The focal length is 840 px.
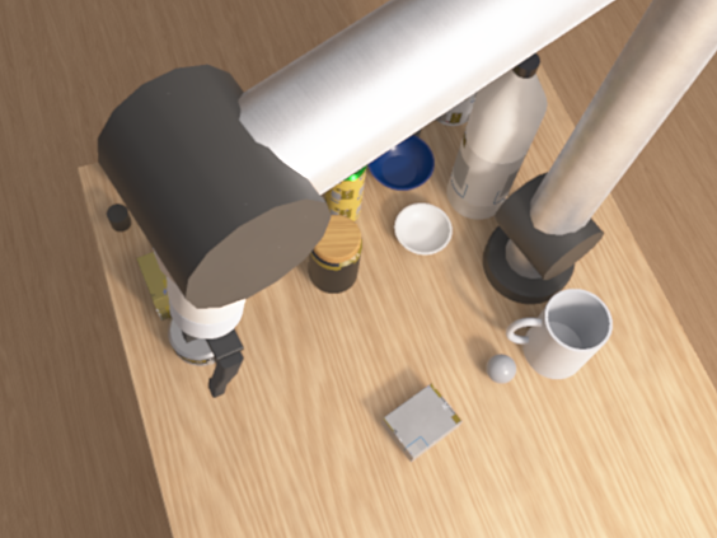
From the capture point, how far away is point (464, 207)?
1229mm

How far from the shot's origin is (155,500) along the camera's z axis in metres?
1.710

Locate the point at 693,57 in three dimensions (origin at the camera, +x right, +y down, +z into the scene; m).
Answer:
(0.304, -0.191, 0.774)

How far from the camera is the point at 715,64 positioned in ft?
7.469

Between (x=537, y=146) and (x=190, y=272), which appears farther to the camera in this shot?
(x=537, y=146)

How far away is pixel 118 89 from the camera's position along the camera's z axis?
2.123 meters

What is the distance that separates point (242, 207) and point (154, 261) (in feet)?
2.314

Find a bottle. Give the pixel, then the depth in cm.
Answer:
[497, 140], 106.2 cm

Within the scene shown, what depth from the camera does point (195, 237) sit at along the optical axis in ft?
1.433

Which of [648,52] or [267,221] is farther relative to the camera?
[648,52]

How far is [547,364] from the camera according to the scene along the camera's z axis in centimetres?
111.6

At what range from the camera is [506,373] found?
111.3 centimetres

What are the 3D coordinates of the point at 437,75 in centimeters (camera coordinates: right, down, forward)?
(4.6, -11.1, 48.7)

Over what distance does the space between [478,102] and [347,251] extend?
0.812ft

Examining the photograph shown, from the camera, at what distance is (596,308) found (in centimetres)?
109.4

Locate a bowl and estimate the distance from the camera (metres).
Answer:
(404, 164), 1.274 metres

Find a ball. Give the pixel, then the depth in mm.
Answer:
(501, 369), 1112 mm

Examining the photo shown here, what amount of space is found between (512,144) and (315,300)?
1.124ft

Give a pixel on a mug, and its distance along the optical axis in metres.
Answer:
[571,326], 1.173 metres

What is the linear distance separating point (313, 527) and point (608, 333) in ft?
1.451

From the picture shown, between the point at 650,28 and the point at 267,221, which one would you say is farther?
the point at 650,28
